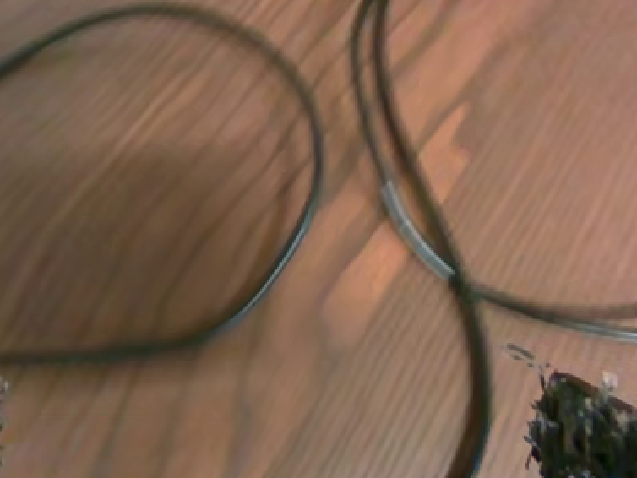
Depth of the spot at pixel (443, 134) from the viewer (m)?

It's about 0.242 metres away.

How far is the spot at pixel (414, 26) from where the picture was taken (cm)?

25.9 centimetres, roughly.

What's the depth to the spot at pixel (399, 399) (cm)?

The depth is 20.3 centimetres.

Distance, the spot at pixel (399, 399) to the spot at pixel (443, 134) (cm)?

I get 11.2 centimetres.

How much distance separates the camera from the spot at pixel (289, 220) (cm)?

Estimated at 21.9 centimetres.

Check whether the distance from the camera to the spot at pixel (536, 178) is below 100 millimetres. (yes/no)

No

